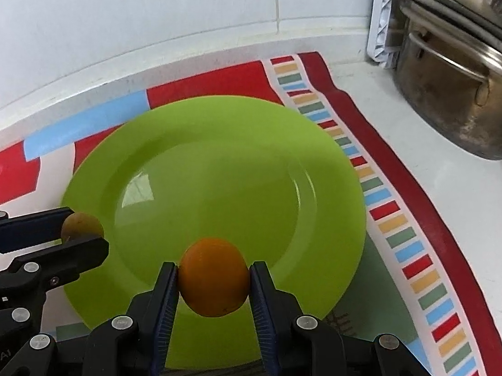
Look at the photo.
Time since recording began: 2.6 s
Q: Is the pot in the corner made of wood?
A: No, it looks like metal.
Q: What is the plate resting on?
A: A colorful striped mat or cloth.
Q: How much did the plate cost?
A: Can't tell from the photo.
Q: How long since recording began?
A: 2.6 s
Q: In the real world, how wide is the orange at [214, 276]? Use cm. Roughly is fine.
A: Edge to edge, the orange at [214, 276] spans 3 centimeters.
